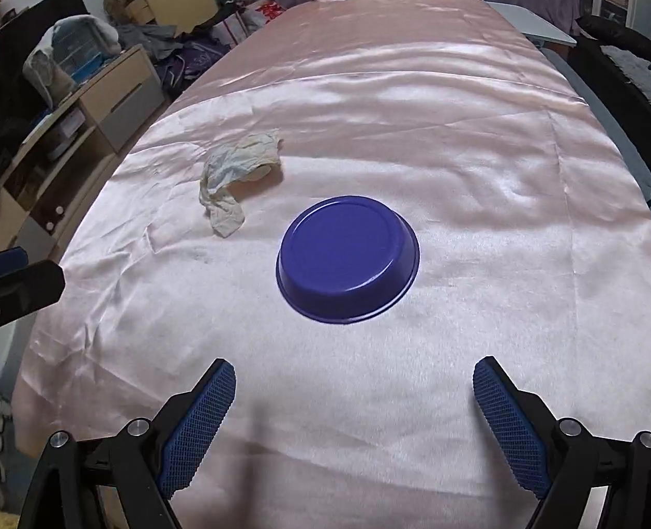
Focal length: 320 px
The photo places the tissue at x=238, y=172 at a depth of 8.1 in.
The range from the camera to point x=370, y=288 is 5.6 in.
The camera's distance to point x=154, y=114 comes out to 55.1 in.
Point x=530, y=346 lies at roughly 4.6 in from the camera.
